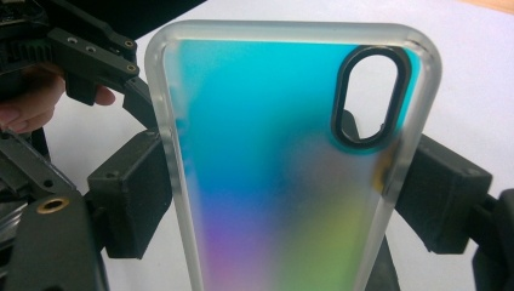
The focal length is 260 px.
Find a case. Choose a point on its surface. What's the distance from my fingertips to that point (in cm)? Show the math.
Where the fingertips would meet: pixel (277, 165), depth ≈ 11.2 cm
Case: pixel (286, 184), depth ≈ 8.9 cm
Forward = object depth - fingertip depth = 8.9 - 11.2 = -2.3 cm
Right of the fingertips ≈ 0.1 cm
Down from the fingertips ≈ 0.5 cm
Distance = √(forward² + right² + down²) = √((-2.3)² + 0.1² + 0.5²) = 2.4 cm
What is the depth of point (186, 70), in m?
0.073
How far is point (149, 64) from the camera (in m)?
0.072
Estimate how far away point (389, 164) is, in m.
0.083
